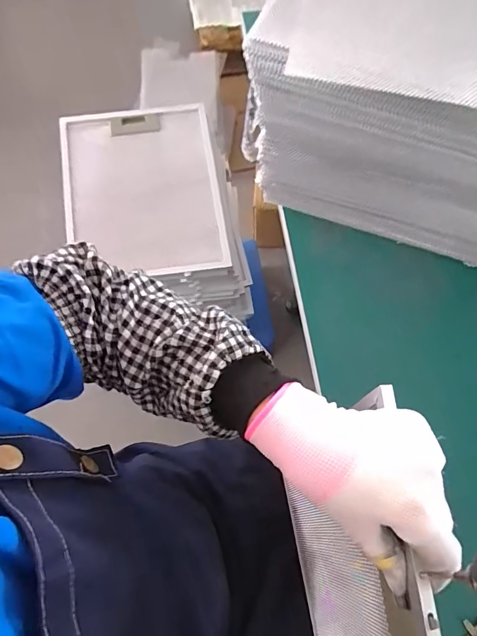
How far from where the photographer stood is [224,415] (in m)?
0.282

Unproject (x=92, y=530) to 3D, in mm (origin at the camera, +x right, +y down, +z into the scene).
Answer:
(-92, 137, 235)

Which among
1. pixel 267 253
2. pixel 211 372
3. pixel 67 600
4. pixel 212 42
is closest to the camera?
pixel 67 600

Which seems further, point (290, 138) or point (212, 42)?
point (212, 42)

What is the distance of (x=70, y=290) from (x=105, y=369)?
2.43 inches

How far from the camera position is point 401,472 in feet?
0.666

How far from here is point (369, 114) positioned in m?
0.462

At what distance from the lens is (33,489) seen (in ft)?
0.733

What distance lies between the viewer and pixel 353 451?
0.223 metres

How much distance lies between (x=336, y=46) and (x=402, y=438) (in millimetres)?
438

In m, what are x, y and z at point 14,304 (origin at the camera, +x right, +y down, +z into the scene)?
(-0.145, -0.001, 0.284)

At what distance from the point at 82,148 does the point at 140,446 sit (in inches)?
24.55

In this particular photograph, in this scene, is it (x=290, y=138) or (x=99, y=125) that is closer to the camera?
(x=290, y=138)

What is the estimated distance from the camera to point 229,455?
548 millimetres

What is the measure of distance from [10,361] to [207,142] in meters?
0.745

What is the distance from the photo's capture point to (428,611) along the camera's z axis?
0.663 ft

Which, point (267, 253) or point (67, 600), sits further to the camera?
point (267, 253)

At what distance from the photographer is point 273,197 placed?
60.0cm

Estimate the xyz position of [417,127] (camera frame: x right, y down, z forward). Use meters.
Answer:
(0.186, -0.181, 0.452)

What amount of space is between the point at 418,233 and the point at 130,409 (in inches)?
20.88

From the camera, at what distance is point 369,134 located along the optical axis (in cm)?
48.2

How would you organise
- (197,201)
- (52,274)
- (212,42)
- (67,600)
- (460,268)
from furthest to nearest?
1. (212,42)
2. (197,201)
3. (460,268)
4. (52,274)
5. (67,600)

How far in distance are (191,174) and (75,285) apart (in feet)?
2.045
